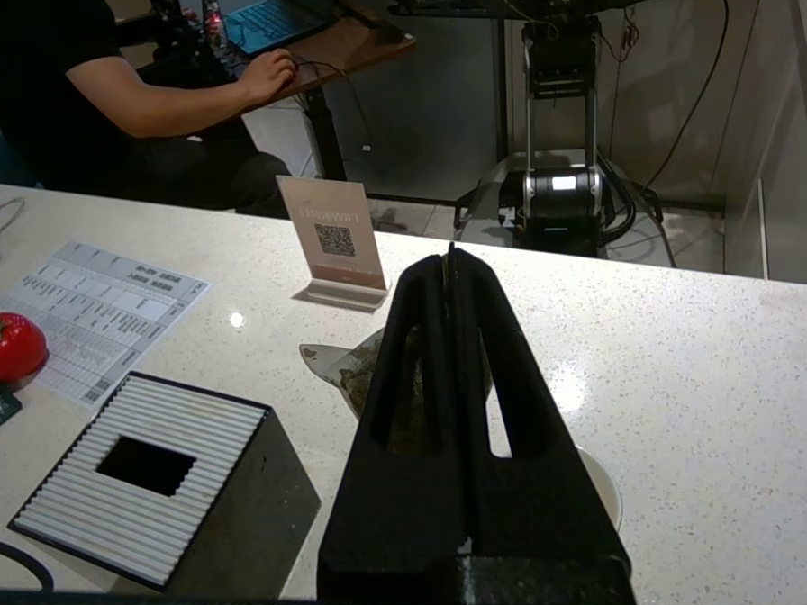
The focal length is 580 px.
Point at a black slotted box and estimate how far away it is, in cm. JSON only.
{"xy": [152, 474], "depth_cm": 39.4}
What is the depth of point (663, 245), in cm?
154.6
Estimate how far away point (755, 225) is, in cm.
133.9
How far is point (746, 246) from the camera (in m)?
1.421
